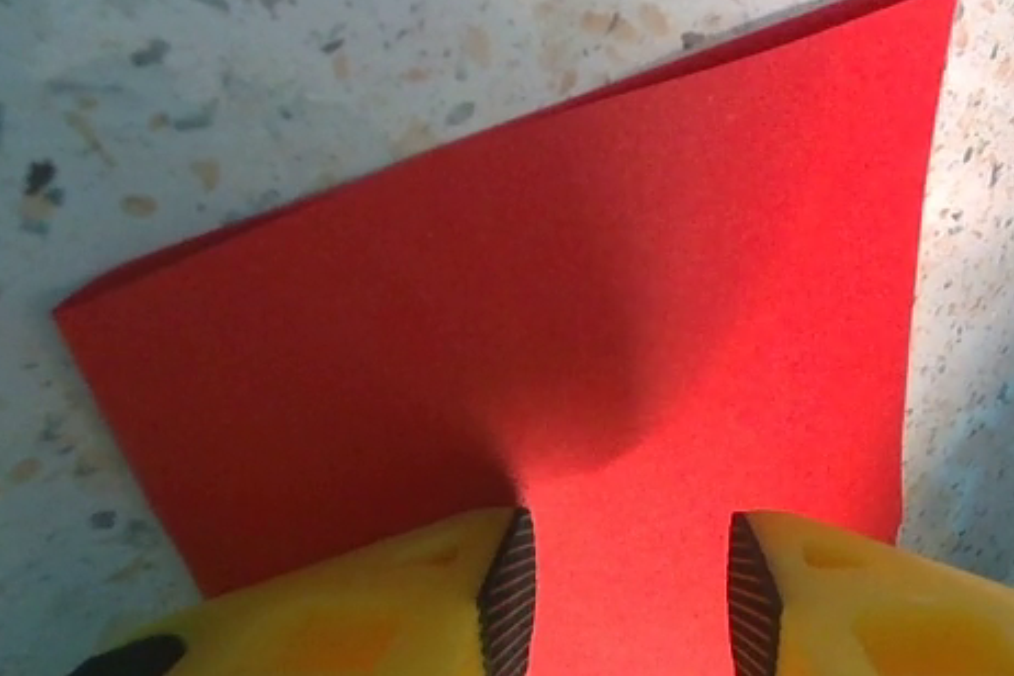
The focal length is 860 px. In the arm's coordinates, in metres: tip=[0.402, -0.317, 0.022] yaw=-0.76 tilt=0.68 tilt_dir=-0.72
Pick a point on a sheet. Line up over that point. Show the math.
Sheet: pixel (576, 284)
Where the gripper would land: (584, 505)
Gap right in the picture ~ -0.001 m
Gap up in the picture ~ 0.030 m
Picture right, in the arm's axes = (cos(yaw), sin(yaw)) = (cos(-0.76), sin(-0.76)) = (0.725, -0.689)
Picture up, in the arm's axes = (-sin(yaw), cos(yaw)) = (0.689, 0.725)
Move = gap right * picture right + gap up * picture up = -0.001 * (0.725, -0.689) + 0.030 * (0.689, 0.725) = (0.020, 0.022) m
Goal = tip + move = (0.402, -0.317) + (0.020, 0.022) = (0.422, -0.295) m
Distance to move = sqrt(0.020**2 + 0.022**2) = 0.030 m
Already lined up (within 0.02 m)? 0.030 >= 0.02, so no
